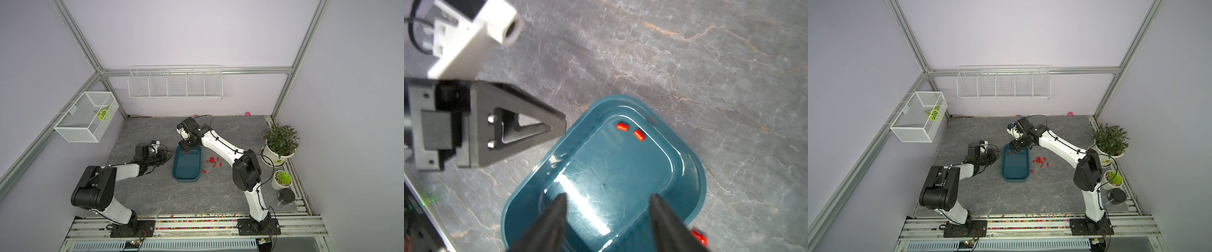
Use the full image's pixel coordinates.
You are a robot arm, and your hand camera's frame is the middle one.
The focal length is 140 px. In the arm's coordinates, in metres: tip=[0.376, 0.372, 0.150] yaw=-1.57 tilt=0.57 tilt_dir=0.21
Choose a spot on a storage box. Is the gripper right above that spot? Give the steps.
Storage box: pixel (611, 174)
Where the gripper would land: (617, 165)
Offset right in the image ≈ -0.010 m
Offset up in the image ≈ -0.013 m
Image right, in the arm's axes = (cos(yaw), sin(yaw)) = (cos(-1.57), sin(-1.57)) = (0.001, -1.000)
Image up, in the arm's axes = (-sin(yaw), cos(yaw)) = (1.000, 0.001)
Move = offset right × image right + offset up × image up = -0.010 × (0.001, -1.000) + (-0.013) × (1.000, 0.001) = (-0.013, 0.010) m
New position = tip + move = (0.376, 0.372) + (-0.013, 0.010) = (0.363, 0.382) m
Distance to move = √((-0.013)² + 0.010²) = 0.016 m
Lined up (within 0.02 m)? 0.016 < 0.02, so yes
